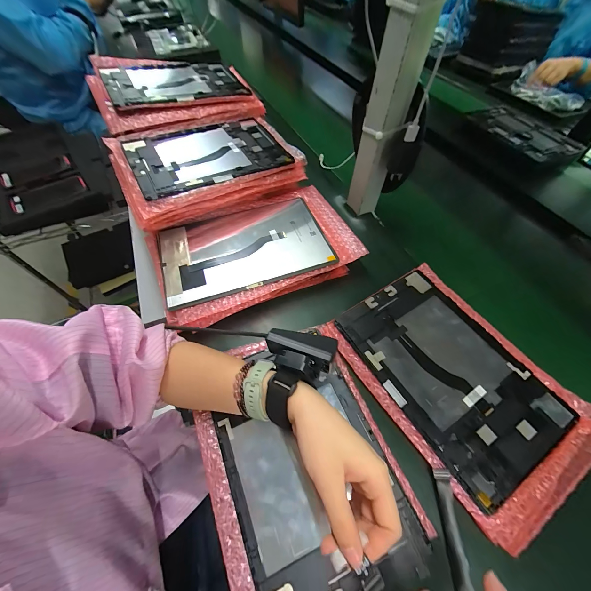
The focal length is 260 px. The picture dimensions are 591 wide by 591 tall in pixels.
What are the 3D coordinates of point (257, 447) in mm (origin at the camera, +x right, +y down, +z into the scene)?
(-42, 169, 292)

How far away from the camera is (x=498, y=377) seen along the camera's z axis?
32.3 cm

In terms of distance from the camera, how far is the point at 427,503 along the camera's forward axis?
27.1cm

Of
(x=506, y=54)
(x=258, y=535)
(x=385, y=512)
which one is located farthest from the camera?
(x=506, y=54)

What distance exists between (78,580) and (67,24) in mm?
1241

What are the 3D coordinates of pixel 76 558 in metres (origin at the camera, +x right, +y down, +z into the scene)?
(-0.159, 0.191, 0.191)

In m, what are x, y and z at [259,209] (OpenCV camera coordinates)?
(-0.064, -0.153, 0.468)

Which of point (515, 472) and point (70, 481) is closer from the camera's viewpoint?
point (70, 481)

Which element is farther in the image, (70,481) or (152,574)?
(152,574)

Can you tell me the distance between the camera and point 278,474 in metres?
0.279

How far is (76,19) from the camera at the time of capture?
76.0 centimetres

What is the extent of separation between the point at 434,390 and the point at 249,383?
0.224 meters

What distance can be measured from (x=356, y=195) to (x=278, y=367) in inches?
14.07

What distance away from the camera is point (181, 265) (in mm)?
386

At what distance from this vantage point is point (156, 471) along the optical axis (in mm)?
397

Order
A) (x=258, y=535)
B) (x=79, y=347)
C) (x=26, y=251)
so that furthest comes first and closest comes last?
(x=26, y=251) → (x=258, y=535) → (x=79, y=347)

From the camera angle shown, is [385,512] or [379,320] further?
[379,320]

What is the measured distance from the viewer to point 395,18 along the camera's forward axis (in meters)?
0.286

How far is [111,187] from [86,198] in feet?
0.325

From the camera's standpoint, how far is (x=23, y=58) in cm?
77.6

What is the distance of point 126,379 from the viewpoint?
0.803ft

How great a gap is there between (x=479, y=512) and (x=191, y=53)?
1.247 metres

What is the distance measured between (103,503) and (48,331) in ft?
0.525
